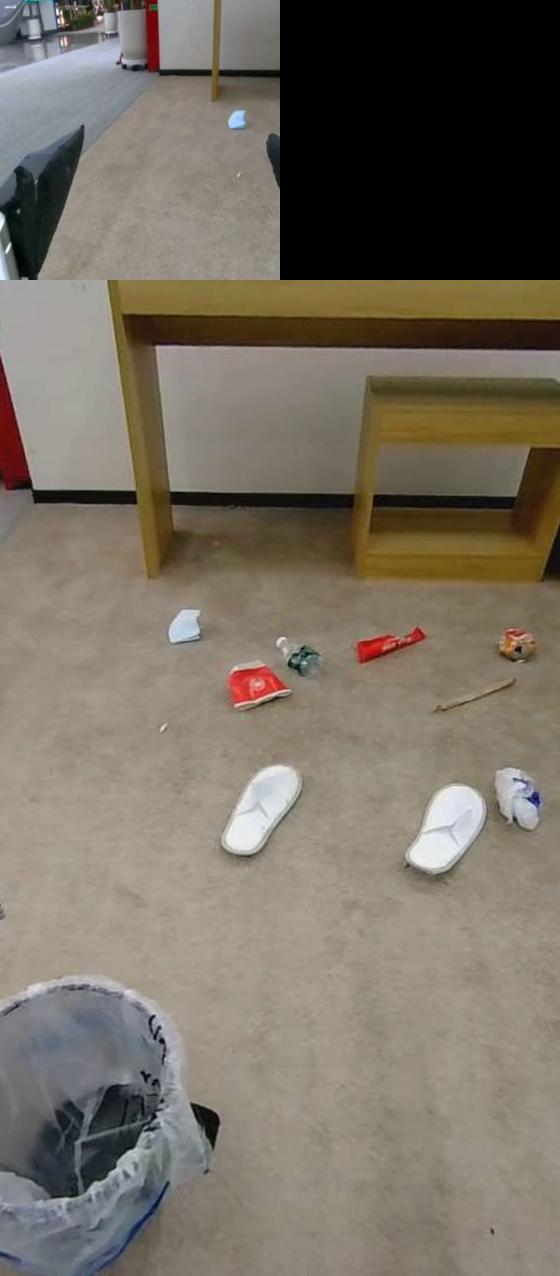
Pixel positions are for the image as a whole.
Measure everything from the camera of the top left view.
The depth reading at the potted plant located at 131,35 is 2.45 metres.
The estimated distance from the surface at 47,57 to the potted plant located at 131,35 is 1.99 metres.
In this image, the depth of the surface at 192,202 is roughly 0.77 metres.
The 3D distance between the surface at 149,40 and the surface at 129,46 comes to 0.24 metres.
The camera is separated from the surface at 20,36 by 6.66 metres.
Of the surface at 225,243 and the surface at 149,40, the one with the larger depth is the surface at 149,40.
